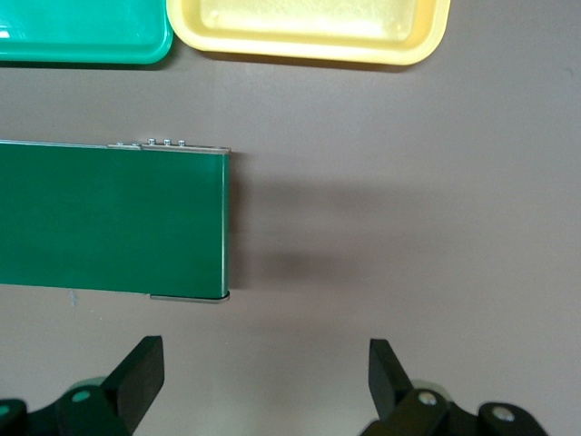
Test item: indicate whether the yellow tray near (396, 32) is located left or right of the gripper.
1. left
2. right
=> 2
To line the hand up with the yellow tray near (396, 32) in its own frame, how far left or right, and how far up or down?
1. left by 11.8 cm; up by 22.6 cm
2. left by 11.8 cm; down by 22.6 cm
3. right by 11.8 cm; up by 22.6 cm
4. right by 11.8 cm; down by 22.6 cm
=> 3
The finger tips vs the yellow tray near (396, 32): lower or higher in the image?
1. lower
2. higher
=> 1
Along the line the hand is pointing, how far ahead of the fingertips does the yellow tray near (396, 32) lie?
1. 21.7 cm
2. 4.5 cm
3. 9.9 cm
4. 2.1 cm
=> 1
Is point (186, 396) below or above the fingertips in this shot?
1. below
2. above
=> 1
